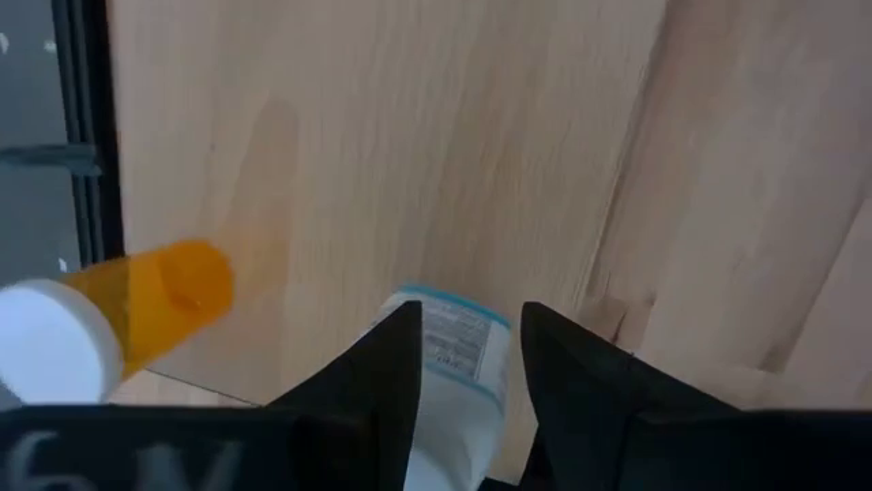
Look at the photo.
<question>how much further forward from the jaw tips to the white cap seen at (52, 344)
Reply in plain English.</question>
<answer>Only counting the approach direction, the white cap seen at (52, 344) is forward of the fingertip plane by 0.7 in.</answer>
